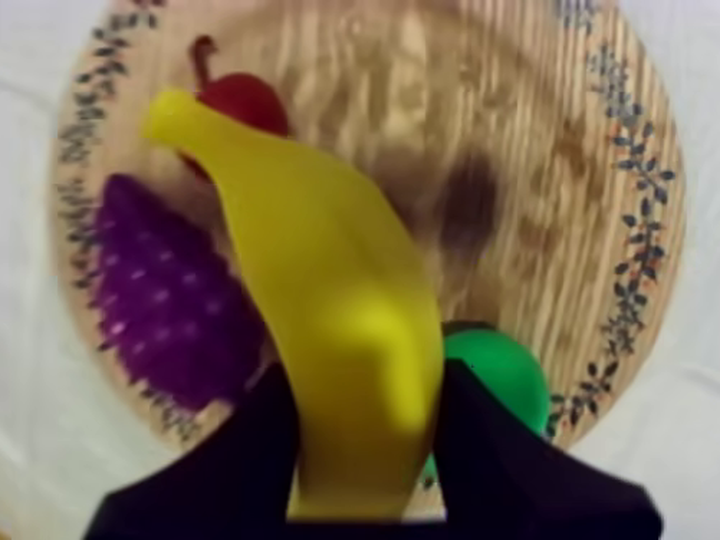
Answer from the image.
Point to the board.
(565, 160)

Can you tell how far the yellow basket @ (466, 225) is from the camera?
No yellow basket in view

